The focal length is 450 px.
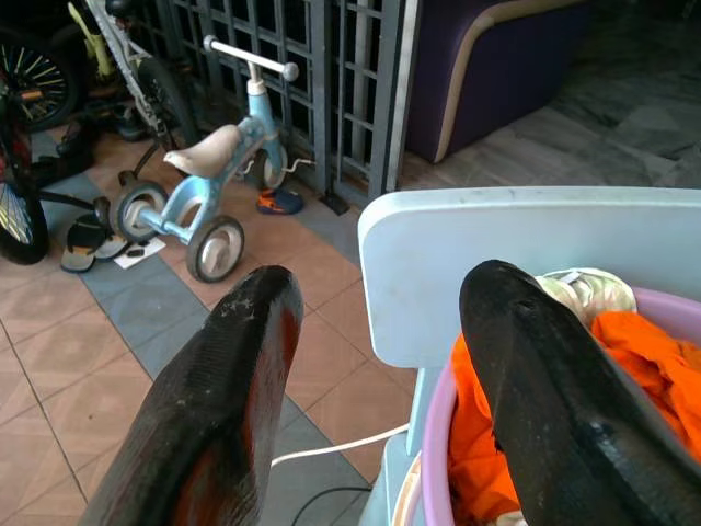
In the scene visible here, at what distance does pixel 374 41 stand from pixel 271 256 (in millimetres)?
612

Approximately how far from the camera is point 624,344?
318mm

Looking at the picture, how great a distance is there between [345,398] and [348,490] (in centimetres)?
18.2

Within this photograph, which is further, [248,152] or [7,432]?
[248,152]

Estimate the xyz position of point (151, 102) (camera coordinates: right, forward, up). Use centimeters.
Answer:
(-60.4, 130.5, 46.9)

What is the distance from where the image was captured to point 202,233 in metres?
1.066

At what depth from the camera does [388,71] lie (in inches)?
42.05

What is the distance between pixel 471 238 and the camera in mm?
378

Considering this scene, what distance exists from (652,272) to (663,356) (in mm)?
151

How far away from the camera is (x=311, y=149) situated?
136.2cm

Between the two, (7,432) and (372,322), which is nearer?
(372,322)

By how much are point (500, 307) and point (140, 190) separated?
1269 mm

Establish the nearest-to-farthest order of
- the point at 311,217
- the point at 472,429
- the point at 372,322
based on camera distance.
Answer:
1. the point at 472,429
2. the point at 372,322
3. the point at 311,217

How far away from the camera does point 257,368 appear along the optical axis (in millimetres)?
66

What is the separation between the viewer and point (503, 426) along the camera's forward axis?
8.2cm

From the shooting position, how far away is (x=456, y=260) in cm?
38.9

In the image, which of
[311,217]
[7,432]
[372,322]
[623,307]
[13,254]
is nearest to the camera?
[623,307]

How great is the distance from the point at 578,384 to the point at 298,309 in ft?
0.198

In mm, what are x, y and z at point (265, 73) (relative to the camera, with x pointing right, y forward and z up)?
(-278, 1352, 570)

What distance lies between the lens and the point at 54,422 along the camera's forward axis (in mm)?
899

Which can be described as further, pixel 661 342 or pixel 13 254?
pixel 13 254

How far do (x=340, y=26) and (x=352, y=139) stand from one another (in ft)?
0.968

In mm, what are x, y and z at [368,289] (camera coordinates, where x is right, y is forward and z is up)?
(10, 402, -25)
